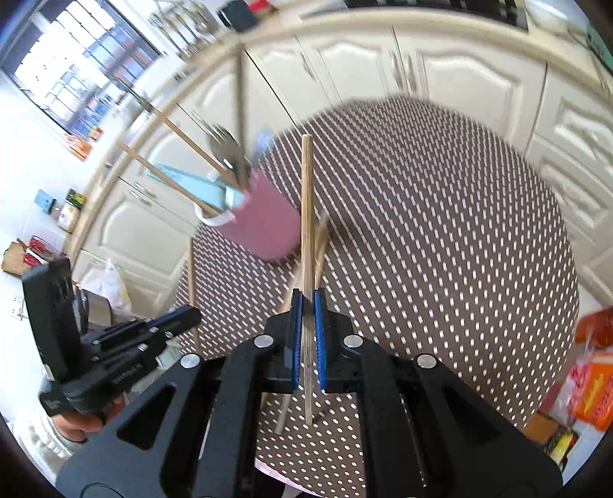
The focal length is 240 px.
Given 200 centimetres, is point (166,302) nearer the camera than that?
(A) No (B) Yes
B
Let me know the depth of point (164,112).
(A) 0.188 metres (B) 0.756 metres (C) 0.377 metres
B
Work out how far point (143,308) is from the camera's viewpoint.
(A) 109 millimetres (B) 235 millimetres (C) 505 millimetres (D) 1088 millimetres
D
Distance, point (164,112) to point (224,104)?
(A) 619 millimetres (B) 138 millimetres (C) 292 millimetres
C
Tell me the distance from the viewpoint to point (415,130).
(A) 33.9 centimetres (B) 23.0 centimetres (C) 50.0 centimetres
B
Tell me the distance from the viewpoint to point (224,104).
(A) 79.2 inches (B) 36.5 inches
B
